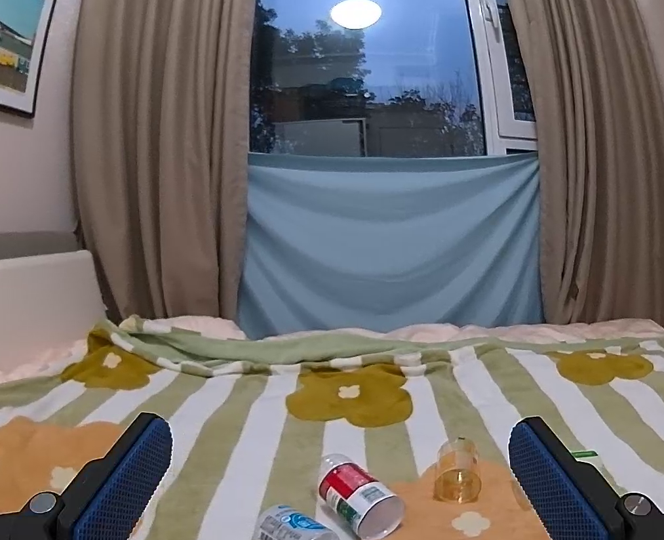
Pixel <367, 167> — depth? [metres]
1.239 metres

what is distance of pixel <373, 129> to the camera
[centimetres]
123.3 centimetres

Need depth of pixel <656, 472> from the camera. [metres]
0.366 metres

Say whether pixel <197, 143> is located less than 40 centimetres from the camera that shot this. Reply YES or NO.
NO

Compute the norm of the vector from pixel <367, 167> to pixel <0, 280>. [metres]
1.064 metres

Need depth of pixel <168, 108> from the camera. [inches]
40.5 inches

